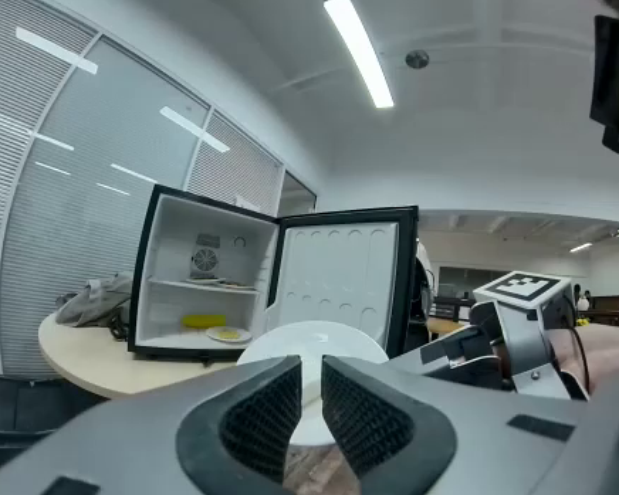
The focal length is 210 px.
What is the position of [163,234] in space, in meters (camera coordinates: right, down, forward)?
(-0.512, -0.045, 0.669)

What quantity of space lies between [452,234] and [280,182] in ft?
10.410

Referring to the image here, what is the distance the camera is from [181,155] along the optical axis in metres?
1.483

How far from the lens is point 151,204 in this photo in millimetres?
495

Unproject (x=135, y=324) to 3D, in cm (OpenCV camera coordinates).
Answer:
(-45.7, 20.2, 45.4)

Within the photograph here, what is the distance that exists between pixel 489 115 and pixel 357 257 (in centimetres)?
325.4

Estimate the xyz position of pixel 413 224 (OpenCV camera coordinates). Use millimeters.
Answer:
(219, -48, 424)

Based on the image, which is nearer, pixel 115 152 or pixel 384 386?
pixel 384 386

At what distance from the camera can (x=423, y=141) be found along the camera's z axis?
2.554 meters

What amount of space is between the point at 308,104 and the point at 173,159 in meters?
2.222

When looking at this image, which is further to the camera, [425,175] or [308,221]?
[425,175]

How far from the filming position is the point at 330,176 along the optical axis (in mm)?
3347

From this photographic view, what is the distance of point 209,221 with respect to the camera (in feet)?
2.458

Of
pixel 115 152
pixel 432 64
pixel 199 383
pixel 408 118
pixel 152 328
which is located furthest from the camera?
pixel 408 118

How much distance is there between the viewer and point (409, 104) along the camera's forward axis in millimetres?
2437

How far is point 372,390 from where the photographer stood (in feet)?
0.228

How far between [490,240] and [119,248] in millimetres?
4865

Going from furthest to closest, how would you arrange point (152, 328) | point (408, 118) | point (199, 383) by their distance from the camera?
1. point (408, 118)
2. point (152, 328)
3. point (199, 383)

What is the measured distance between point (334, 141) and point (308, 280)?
11.294 ft

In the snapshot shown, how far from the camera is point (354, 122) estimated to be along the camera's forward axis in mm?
2977

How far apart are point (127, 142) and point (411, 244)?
69.28 inches

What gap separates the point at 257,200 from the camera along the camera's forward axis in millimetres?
2271
